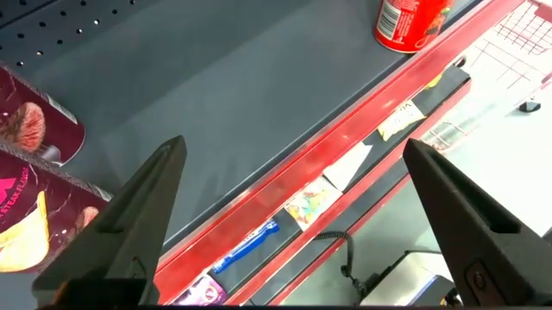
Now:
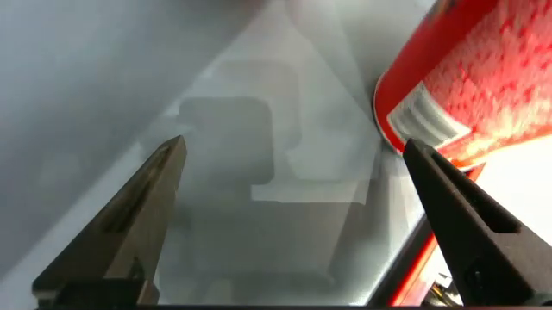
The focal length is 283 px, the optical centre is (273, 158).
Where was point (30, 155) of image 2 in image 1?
[225, 27]
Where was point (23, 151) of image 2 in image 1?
[222, 26]
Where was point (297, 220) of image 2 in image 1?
[338, 56]
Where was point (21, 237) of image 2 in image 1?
[218, 52]
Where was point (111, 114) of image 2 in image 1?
[261, 16]
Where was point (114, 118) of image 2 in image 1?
[262, 18]
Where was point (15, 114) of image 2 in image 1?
[219, 14]
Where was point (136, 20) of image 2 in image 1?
out of view
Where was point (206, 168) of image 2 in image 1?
[300, 36]
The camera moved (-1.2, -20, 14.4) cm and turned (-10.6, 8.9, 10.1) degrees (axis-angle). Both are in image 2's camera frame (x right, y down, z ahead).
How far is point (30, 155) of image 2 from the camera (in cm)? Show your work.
In image 1: (225, 27)
Lens distortion: small
Corrected for the turn = (225, 27) rotated by (10.6, -8.9, -10.1) degrees = (138, -35)
Parallax in y = -35 - 155 = -190 px
Pixels from centre = -35 - 158 = -193 px
Depth = (focal length * move down - pixels from centre * move ahead) / parallax = (283 * (-20) - (-193) * 14.4) / (-190) = (-5660 - (-2779.2)) / (-190) = -2880.8 / (-190) = 15.2 cm
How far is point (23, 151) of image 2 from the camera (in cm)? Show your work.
In image 1: (222, 26)
Lens distortion: small
Corrected for the turn = (222, 26) rotated by (10.6, -8.9, -10.1) degrees = (134, -36)
Parallax in y = -36 - 151 = -187 px
Pixels from centre = -36 - 158 = -194 px
Depth = (focal length * move down - pixels from centre * move ahead) / parallax = (283 * (-20) - (-194) * 14.4) / (-187) = (-5660 - (-2793.6)) / (-187) = -2866.4 / (-187) = 15.3 cm
